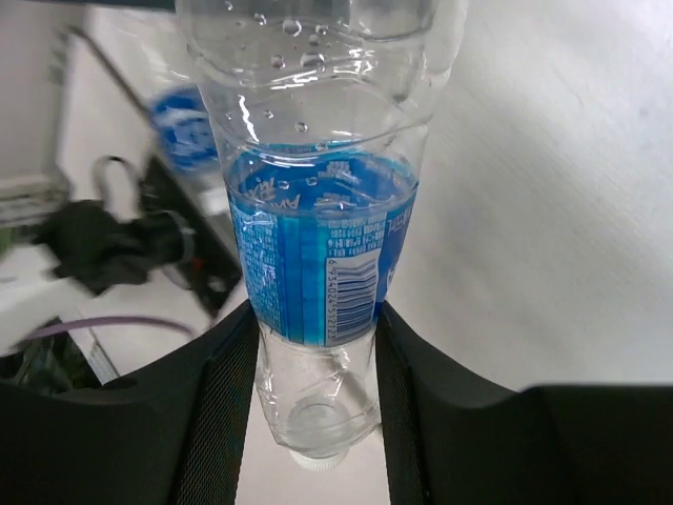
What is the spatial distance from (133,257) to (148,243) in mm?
28

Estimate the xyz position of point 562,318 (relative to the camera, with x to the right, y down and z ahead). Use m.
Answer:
(0.152, 0.040, 0.275)

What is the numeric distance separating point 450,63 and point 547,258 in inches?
5.68

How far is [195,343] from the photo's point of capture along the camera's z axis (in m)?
0.098

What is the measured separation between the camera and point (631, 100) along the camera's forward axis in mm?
222

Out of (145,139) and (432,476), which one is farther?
(145,139)

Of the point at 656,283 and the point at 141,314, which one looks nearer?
the point at 656,283

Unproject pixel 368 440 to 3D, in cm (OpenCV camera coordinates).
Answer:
(3.2, 18.2, 41.2)

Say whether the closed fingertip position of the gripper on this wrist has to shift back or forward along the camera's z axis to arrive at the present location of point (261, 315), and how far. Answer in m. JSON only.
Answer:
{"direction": "back", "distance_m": 0.026}

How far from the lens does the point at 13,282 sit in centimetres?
36.1

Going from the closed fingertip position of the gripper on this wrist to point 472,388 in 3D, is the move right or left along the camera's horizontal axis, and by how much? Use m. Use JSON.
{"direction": "right", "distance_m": 0.030}

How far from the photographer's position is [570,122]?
24.2cm

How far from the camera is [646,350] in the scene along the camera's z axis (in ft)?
0.822

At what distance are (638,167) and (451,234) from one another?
11.9 centimetres

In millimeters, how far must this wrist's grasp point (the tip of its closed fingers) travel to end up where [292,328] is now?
33

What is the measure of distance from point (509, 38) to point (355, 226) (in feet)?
0.722

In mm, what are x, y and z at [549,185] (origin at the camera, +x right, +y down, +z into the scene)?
(134, -46, 258)

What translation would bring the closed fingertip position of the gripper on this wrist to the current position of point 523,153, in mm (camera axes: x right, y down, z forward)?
(125, -84, 112)

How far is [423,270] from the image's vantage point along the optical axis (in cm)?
32.8

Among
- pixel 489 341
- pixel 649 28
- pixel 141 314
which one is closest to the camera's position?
pixel 649 28

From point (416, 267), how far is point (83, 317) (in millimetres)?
754

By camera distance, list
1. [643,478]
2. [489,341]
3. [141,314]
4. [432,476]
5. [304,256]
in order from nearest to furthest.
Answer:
1. [643,478]
2. [432,476]
3. [304,256]
4. [489,341]
5. [141,314]

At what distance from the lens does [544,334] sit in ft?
0.936

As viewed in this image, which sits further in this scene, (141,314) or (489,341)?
(141,314)

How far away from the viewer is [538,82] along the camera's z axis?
246 mm

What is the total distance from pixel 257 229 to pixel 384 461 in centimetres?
37.6

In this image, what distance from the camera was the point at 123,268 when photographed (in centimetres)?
41.0
